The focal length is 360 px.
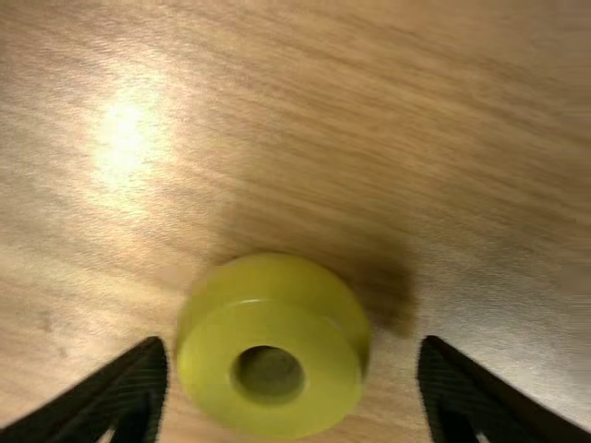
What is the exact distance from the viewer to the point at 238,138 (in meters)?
0.08

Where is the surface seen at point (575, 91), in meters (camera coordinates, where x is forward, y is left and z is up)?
(0.075, -0.060, 0.028)

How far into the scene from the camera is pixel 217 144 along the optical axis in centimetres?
8.3

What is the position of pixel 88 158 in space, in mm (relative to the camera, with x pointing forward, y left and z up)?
(86, 49, 16)

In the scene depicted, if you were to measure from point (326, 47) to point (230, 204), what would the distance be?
4.2cm

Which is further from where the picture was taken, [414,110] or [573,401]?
[573,401]

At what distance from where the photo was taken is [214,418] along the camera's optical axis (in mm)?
88

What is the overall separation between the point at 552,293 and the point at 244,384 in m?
0.08

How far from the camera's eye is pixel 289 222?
0.294 feet

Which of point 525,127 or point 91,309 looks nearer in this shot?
point 525,127

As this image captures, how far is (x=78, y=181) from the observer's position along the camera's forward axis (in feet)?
0.29

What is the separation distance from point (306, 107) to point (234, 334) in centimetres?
5.2

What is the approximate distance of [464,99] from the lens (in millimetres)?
77

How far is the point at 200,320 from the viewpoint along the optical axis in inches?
3.09

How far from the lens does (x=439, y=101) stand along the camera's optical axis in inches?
3.04

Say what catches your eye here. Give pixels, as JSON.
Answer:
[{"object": "yellow ring", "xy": [212, 383]}]

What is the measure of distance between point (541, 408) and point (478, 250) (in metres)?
0.04

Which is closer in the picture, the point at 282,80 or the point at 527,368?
the point at 282,80
